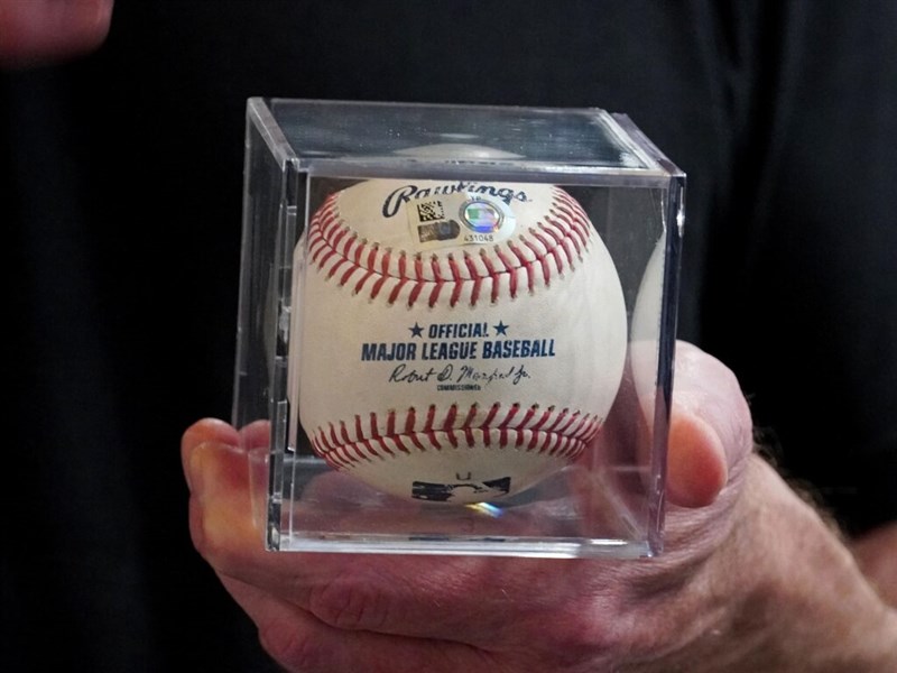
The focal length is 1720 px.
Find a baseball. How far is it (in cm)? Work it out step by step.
Location: (454, 334)
Edges: (293, 334), (626, 334)
Apparent size = 626 - 293 = 333 px
Real size ≈ 7.2 cm
Depth = focal length · real size / apparent size = 1720 · 7.2 / 333 = 37.2 cm
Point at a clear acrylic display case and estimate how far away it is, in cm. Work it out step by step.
Location: (458, 330)
Edges: (377, 104), (538, 555)
Apparent size = √((538 - 377)² + (555 - 104)²) = 479 px
Real size ≈ 10.6 cm
Depth = focal length · real size / apparent size = 1720 · 10.6 / 479 = 38.1 cm
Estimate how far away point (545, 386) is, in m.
0.373
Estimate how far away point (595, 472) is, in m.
0.421
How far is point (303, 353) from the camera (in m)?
0.376
